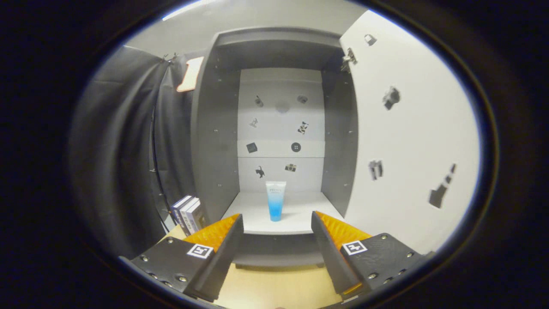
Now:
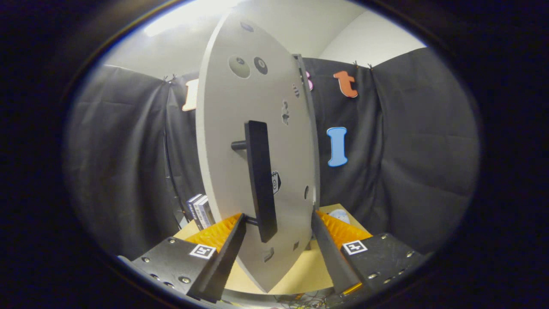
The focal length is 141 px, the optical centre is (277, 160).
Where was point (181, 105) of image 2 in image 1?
[176, 85]
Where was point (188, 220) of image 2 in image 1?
[175, 223]
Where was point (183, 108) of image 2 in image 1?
[178, 88]
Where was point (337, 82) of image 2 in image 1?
hidden
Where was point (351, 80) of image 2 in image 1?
hidden
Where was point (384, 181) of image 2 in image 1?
hidden
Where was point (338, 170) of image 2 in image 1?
hidden
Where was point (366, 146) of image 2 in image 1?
hidden
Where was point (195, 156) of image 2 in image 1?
[185, 148]
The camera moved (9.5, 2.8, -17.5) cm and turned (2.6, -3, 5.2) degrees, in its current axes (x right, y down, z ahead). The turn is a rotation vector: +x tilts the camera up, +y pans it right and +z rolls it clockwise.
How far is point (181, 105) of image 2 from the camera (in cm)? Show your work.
In image 1: (176, 85)
Lens distortion: too large to triangulate
Depth ~ 84.1 cm
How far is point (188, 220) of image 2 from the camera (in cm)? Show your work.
In image 1: (175, 223)
Lens distortion: too large to triangulate
Depth ~ 93.3 cm
